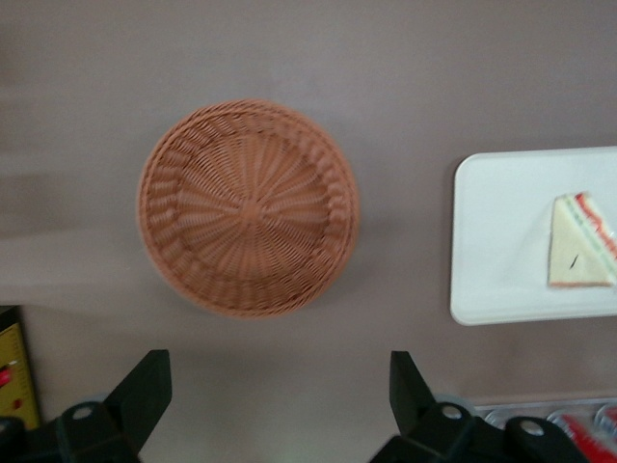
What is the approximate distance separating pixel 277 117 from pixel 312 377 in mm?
412

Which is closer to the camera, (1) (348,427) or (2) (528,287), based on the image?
(2) (528,287)

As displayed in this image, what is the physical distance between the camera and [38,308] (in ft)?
1.871

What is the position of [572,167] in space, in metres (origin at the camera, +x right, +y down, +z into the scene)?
(0.388, -0.103, 0.553)

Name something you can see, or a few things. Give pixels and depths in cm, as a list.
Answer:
- pale wedge (579, 256): 58.4 cm
- tray (496, 241): 57.4 cm
- reddish-brown wicker basket (248, 206): 53.6 cm

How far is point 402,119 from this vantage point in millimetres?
529

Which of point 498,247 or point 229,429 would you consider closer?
point 498,247

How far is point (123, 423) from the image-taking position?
0.112m

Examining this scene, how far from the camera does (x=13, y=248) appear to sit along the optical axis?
0.549 meters

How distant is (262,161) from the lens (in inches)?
20.54

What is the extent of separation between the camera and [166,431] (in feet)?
2.057

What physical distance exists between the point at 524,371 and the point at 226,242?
54.0cm

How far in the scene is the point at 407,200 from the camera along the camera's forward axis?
0.556 m

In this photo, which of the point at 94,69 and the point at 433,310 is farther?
the point at 433,310

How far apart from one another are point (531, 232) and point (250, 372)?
0.496 m

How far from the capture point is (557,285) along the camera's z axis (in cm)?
59.4

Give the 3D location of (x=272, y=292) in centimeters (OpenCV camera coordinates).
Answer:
(-5.6, 8.2, 54.5)

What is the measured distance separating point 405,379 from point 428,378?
562mm
